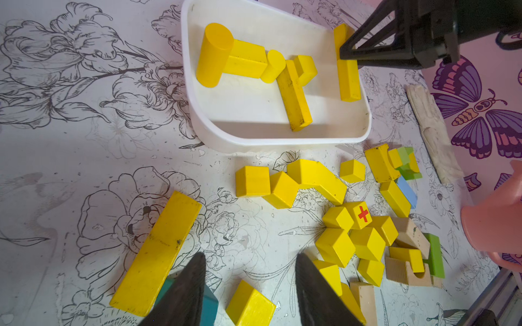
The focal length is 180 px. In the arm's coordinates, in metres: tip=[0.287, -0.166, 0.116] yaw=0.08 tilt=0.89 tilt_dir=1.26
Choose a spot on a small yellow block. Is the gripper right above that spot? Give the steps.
Small yellow block: pixel (249, 306)
Where the gripper would land: (207, 246)
Error right in the image ~ 0.036 m
Error up in the image ~ -0.045 m
Image right, in the arm's axes = (cos(yaw), sin(yaw)) = (cos(0.08), sin(0.08)) = (0.997, 0.080)
Image up, in the arm's axes = (-sin(yaw), cos(yaw)) = (-0.080, 0.997)
Move = error right * image right + error up * image up = 0.036 * (0.997, 0.080) + (-0.045) * (-0.080, 0.997) = (0.039, -0.042) m
Target = tip + move = (0.287, -0.166) + (0.039, -0.042) = (0.326, -0.208) m
Length of the move = sqrt(0.039**2 + (-0.042)**2) = 0.057 m
Lined up (within 0.02 m)? 0.057 >= 0.02, so no
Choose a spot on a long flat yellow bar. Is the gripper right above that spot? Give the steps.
Long flat yellow bar: pixel (158, 251)
Where the gripper would land: (207, 246)
Error right in the image ~ -0.044 m
Error up in the image ~ 0.000 m
Image right, in the arm's axes = (cos(yaw), sin(yaw)) = (cos(0.08), sin(0.08)) = (0.997, 0.080)
Image up, in the arm's axes = (-sin(yaw), cos(yaw)) = (-0.080, 0.997)
Move = error right * image right + error up * image up = -0.044 * (0.997, 0.080) + 0.000 * (-0.080, 0.997) = (-0.044, -0.004) m
Target = tip + move = (0.287, -0.166) + (-0.044, -0.004) = (0.243, -0.170) m
Length of the move = sqrt((-0.044)**2 + (-0.004)**2) = 0.044 m
Lined up (within 0.02 m)? 0.044 >= 0.02, so no
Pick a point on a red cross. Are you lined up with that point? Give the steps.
Red cross: pixel (361, 215)
Where the gripper would land: (207, 246)
Error right in the image ~ 0.200 m
Error up in the image ~ 0.031 m
Image right, in the arm's axes = (cos(yaw), sin(yaw)) = (cos(0.08), sin(0.08)) = (0.997, 0.080)
Image up, in the arm's axes = (-sin(yaw), cos(yaw)) = (-0.080, 0.997)
Move = error right * image right + error up * image up = 0.200 * (0.997, 0.080) + 0.031 * (-0.080, 0.997) = (0.197, 0.047) m
Target = tip + move = (0.287, -0.166) + (0.197, 0.047) = (0.484, -0.119) m
Length of the move = sqrt(0.197**2 + 0.047**2) = 0.203 m
Lined up (within 0.02 m)? 0.203 >= 0.02, so no
